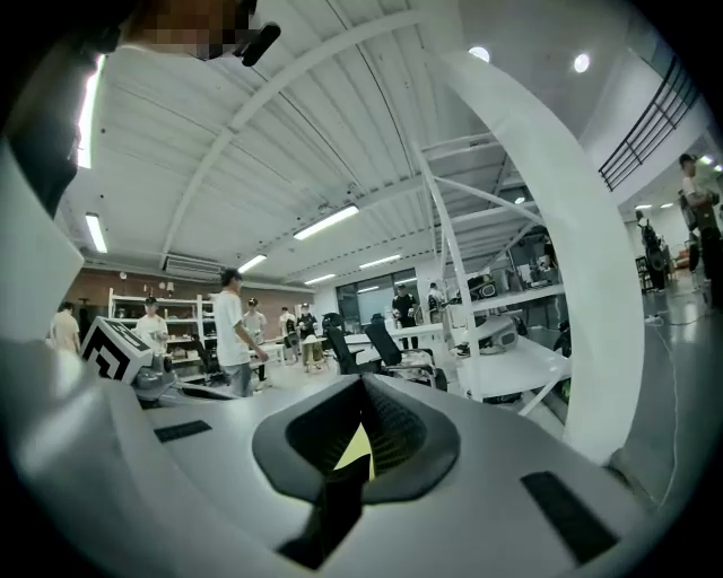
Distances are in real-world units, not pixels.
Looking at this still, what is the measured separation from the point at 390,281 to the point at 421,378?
13.394 feet

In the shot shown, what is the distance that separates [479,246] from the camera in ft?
3.785

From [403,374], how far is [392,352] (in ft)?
0.736

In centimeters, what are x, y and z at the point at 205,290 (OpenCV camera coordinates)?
(-420.7, -0.6, 365.0)

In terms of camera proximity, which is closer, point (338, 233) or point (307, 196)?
point (307, 196)

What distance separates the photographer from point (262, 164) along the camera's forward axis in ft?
5.169

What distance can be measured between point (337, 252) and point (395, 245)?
63.84 inches

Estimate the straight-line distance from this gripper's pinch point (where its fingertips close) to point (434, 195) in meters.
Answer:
0.917

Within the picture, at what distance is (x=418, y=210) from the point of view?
3.126m

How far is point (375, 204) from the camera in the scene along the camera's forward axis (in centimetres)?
247.1

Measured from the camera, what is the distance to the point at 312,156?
1.651m

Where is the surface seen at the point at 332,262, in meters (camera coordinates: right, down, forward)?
(-0.900, -0.868, 5.147)

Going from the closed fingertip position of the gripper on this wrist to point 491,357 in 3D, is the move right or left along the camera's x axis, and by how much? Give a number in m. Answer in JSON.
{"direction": "right", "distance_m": 0.904}

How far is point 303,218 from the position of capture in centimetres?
284.2

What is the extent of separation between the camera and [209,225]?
230.6 centimetres

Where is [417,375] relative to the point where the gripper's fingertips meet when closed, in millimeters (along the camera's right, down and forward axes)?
(466, 651, 1202)

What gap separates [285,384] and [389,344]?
2552 mm

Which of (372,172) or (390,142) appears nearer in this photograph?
(390,142)

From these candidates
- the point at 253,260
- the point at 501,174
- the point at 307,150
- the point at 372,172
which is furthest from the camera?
the point at 253,260

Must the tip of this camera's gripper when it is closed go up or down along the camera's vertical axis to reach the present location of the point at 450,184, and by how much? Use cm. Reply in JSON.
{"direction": "up", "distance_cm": 57.4}

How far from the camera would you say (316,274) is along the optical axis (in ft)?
17.386

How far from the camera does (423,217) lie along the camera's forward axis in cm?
337.9

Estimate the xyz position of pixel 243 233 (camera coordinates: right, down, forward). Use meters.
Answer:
(-2.290, -1.117, 2.836)

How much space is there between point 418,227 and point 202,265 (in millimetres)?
5304

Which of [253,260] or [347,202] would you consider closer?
[347,202]

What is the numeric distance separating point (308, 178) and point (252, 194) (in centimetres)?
85.5

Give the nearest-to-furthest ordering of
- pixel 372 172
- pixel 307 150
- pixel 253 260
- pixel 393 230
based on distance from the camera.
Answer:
pixel 307 150, pixel 372 172, pixel 253 260, pixel 393 230
